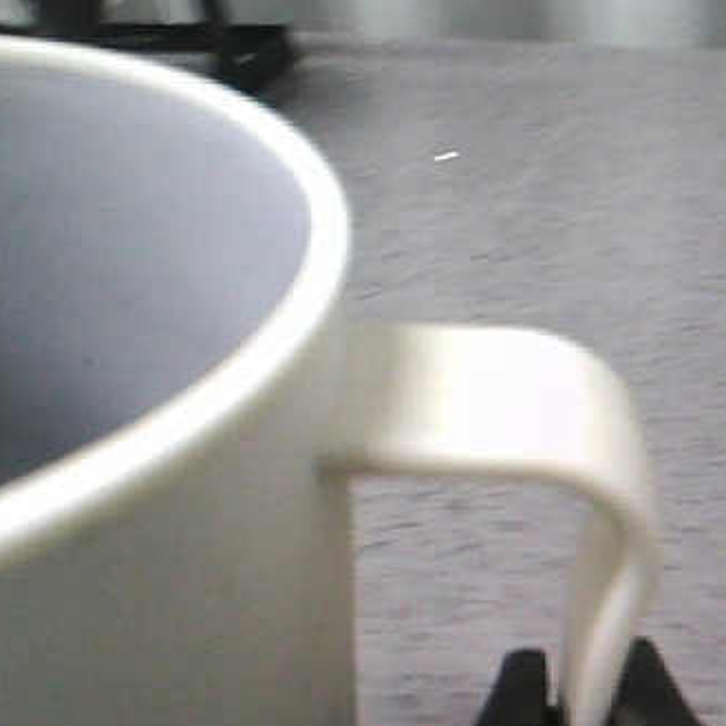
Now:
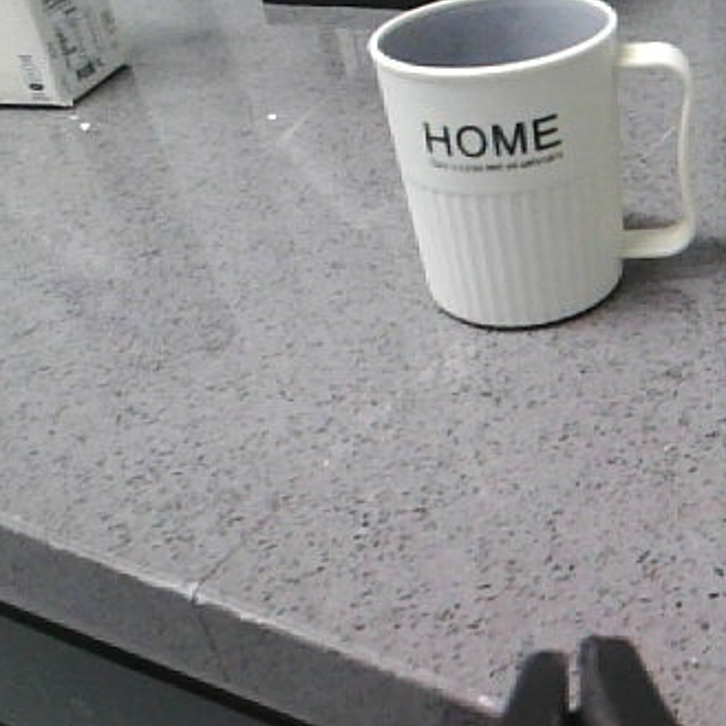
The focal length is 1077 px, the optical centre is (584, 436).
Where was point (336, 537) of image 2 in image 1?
out of view
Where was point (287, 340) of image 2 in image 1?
out of view
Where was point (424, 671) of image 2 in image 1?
out of view
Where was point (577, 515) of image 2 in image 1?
out of view
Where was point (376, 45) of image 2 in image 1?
out of view
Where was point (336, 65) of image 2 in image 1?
out of view
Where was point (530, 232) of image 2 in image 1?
out of view
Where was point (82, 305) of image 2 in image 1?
out of view
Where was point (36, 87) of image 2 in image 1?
out of view
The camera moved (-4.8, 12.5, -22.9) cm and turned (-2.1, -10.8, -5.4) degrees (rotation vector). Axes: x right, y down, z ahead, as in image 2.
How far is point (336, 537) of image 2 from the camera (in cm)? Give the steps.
In image 1: out of view, so can't triangulate
Estimated depth ~ 30.5 cm
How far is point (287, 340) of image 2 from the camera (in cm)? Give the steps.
In image 1: out of view, so can't triangulate
Estimated depth ~ 39.6 cm
